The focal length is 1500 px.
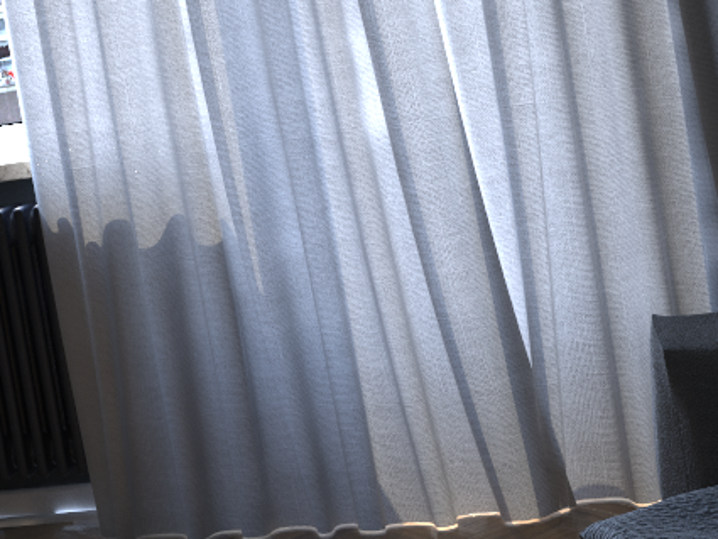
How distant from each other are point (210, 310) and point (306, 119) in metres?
0.44

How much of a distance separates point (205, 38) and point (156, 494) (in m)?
0.99

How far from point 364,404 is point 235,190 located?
1.66ft

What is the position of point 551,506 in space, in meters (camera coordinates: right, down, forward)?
(0.37, 0.46, 3.08)

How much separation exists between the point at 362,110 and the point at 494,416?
65 centimetres

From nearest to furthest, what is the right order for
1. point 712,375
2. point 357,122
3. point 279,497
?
point 712,375, point 357,122, point 279,497

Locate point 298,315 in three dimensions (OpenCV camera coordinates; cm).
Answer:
(-13, 9, 310)

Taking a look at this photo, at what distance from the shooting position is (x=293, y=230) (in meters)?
3.07

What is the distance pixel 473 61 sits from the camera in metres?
2.98

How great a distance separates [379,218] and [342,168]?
0.13 metres

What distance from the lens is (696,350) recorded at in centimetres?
188

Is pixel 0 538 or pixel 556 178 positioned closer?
pixel 556 178

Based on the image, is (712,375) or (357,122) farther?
(357,122)

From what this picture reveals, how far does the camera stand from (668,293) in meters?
3.02

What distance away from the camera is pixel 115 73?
302 cm

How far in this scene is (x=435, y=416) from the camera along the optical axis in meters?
3.10

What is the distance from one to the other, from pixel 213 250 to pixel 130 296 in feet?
0.76

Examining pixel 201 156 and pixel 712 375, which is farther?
pixel 201 156

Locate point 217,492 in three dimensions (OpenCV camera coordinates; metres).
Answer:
(-0.30, 0.47, 3.20)

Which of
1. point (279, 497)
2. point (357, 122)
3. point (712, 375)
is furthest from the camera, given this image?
point (279, 497)

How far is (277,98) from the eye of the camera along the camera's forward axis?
9.78ft

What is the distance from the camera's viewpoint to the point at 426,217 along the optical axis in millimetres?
2970

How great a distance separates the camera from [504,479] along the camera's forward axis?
304cm
